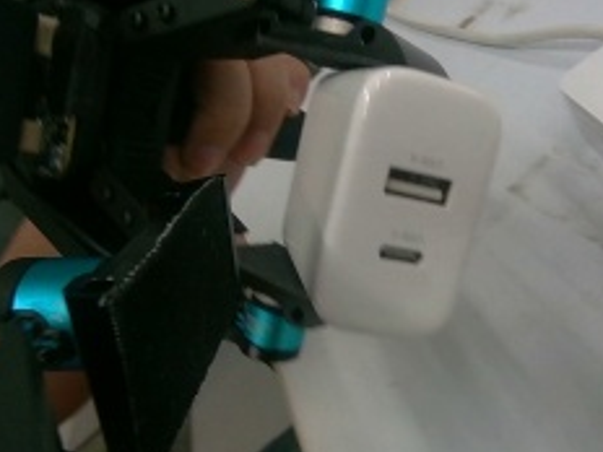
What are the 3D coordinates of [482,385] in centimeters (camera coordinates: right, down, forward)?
(6.5, 5.8, 19.5)

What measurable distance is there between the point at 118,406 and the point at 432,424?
15.0 centimetres

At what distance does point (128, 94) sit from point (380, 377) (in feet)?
0.470

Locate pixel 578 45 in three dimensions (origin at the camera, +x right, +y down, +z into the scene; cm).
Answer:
(14.8, -9.7, 28.4)

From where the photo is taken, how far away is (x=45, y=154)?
0.572ft

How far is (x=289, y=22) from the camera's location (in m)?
0.139

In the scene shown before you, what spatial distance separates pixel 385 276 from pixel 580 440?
0.088 m

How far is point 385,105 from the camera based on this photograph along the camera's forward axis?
118 mm

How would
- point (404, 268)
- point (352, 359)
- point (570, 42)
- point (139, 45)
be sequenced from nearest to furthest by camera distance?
point (404, 268) < point (139, 45) < point (352, 359) < point (570, 42)

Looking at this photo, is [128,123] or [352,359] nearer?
[128,123]

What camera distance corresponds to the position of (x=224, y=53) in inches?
6.11

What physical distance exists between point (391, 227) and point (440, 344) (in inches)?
4.41

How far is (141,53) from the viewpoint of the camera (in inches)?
6.53

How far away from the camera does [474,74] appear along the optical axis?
1.119 feet

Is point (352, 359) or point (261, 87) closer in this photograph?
point (261, 87)

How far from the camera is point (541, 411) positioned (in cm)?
17.1

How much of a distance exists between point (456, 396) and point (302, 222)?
10.2cm

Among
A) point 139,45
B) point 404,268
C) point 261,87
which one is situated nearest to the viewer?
point 404,268

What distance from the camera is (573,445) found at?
0.517ft

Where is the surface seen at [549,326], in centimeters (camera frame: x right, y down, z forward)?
(8.8, 3.6, 19.0)

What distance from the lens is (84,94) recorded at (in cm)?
16.6

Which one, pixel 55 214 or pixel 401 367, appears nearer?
pixel 55 214
